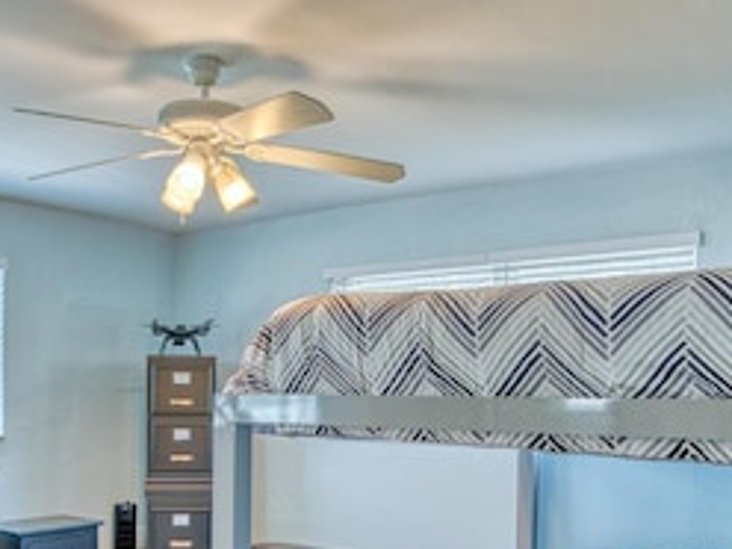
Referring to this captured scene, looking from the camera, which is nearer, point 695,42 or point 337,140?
point 695,42

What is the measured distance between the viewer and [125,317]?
17.9 ft

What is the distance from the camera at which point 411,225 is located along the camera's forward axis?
16.3ft

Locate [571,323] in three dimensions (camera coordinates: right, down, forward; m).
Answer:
(0.42, 0.11, 1.92)

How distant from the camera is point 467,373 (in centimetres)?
202

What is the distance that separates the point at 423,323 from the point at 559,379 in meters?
0.35

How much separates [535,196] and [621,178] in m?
0.42

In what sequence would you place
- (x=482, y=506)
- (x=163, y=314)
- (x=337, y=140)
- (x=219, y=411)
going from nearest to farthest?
(x=219, y=411) < (x=337, y=140) < (x=482, y=506) < (x=163, y=314)

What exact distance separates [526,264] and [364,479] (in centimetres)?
150

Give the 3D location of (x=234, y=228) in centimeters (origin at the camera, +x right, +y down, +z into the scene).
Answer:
(-85, -27, 561)

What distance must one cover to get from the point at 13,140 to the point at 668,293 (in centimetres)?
278

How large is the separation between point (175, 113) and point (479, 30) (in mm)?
912

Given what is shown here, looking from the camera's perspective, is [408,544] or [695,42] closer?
[695,42]

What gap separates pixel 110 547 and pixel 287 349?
3.44 m

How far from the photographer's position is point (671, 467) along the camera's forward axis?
401 centimetres

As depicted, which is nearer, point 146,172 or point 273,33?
point 273,33

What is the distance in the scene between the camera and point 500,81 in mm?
3110

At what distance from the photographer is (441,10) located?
2524 millimetres

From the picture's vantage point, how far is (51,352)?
4970mm

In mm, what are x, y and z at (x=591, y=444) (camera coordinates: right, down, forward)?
(480, 374, 1925)

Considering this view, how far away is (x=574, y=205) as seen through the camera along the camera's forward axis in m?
4.47

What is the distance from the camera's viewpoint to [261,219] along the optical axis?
5.48m

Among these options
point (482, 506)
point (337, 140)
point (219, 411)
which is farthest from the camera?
point (482, 506)
